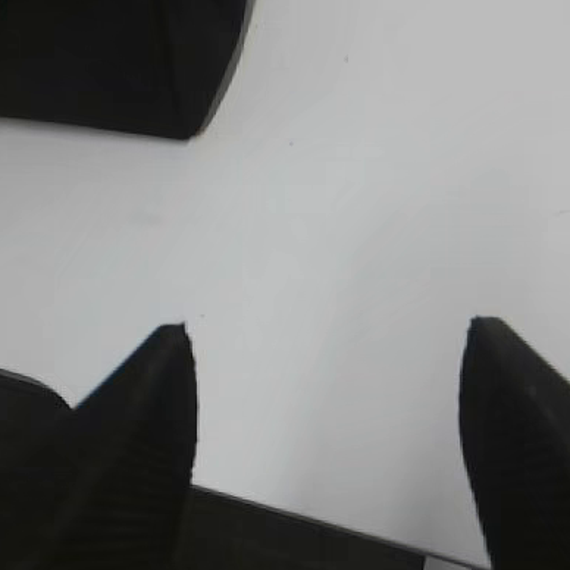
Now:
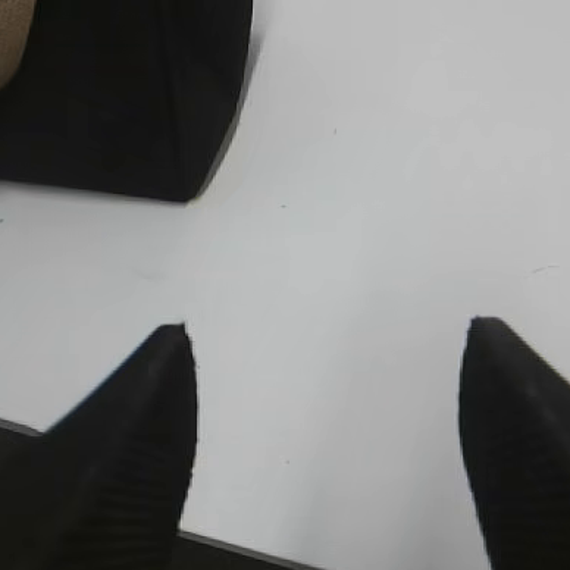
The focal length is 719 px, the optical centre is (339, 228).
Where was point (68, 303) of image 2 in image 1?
[66, 249]
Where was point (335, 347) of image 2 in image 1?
[342, 297]
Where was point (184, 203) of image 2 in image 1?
[185, 141]
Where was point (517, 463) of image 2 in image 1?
on the gripper
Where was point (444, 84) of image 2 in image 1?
[465, 4]
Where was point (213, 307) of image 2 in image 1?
[216, 254]
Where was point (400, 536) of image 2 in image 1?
[405, 492]
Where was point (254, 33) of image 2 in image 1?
out of view
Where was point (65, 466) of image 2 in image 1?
on the gripper
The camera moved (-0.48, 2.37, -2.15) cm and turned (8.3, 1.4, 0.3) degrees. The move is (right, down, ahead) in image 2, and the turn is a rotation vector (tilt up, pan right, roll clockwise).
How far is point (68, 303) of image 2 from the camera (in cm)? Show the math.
Same point in image 1: (66, 249)
Lens distortion: small
Corrected for the turn = (66, 249) rotated by (-8.3, -1.4, -0.3) degrees = (42, 357)
Parallax in y = 357 - 303 = 54 px
Pixels from centre = 357 - 228 = 129 px
Depth = (focal length * move down - pixels from centre * move ahead) / parallax = (719 * 2.37 - 129 * (-2.15)) / 54 = (1704.03 - (-277.35)) / 54 = 1981.38 / 54 = 36.7 cm
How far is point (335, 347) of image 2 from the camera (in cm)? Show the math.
Same point in image 1: (342, 297)
Lens distortion: small
Corrected for the turn = (342, 297) rotated by (-8.3, -1.4, -0.3) degrees = (325, 404)
Parallax in y = 404 - 347 = 57 px
Pixels from centre = 404 - 228 = 176 px
Depth = (focal length * move down - pixels from centre * move ahead) / parallax = (719 * 2.37 - 176 * (-2.15)) / 57 = (1704.03 - (-378.4)) / 57 = 2082.43 / 57 = 36.5 cm
